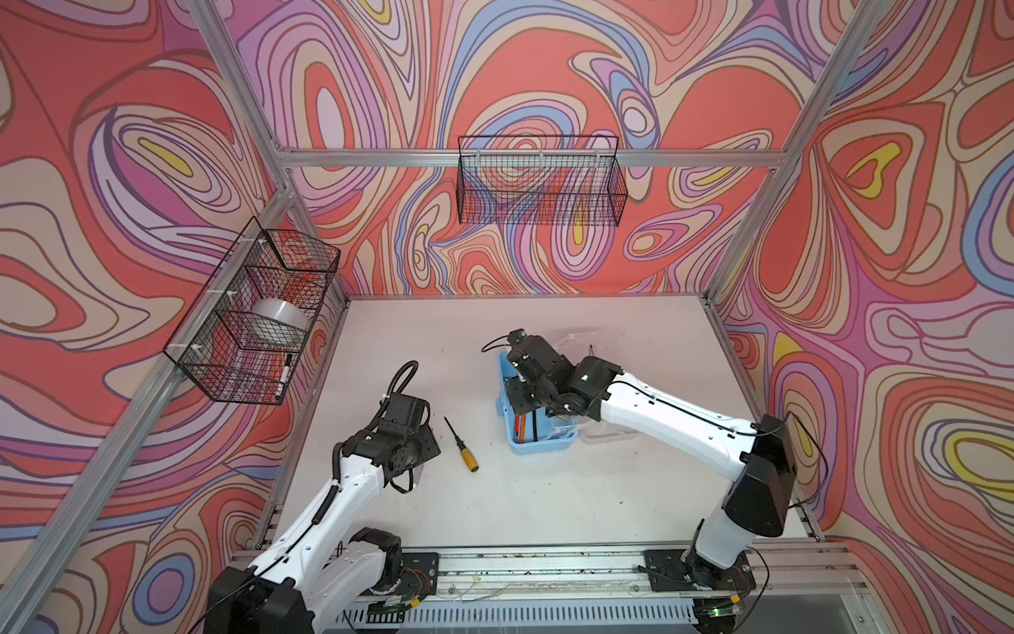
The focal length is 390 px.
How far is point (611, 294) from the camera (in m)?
1.28
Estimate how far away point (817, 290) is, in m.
0.84
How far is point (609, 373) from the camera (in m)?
0.55
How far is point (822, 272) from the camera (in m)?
0.83
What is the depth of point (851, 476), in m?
0.76
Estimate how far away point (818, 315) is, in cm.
84.0
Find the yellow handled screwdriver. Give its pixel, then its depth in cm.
(470, 462), 88.1 cm
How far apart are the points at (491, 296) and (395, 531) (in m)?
0.72
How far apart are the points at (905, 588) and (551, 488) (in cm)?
62.3
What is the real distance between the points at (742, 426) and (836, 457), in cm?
53.8
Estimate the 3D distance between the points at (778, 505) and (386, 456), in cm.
49.8
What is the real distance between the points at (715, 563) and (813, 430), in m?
0.44
